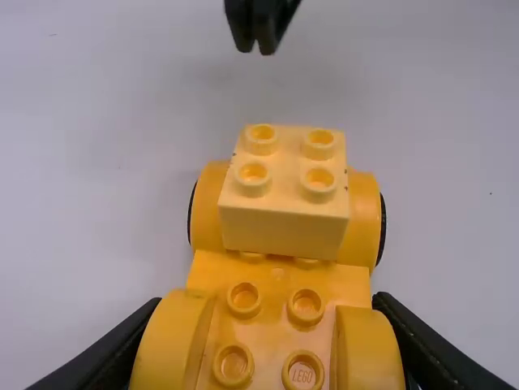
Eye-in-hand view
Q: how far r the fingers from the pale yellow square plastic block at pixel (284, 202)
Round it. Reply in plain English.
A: Straight-line range from the fingertips to the pale yellow square plastic block at pixel (284, 202): 4 centimetres.
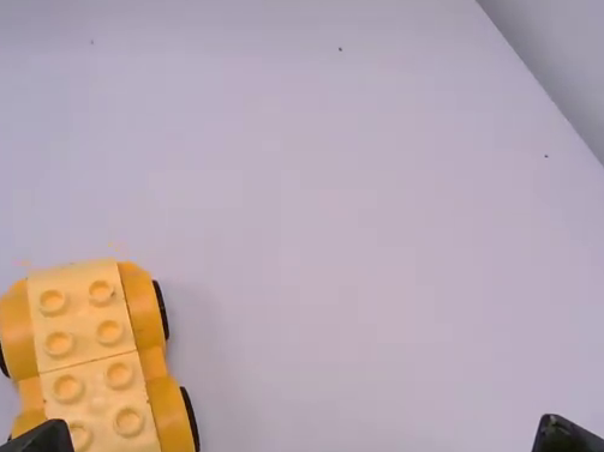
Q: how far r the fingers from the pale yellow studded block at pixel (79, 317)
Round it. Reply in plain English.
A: Straight-line range from the fingertips to the pale yellow studded block at pixel (79, 317): 11 centimetres.
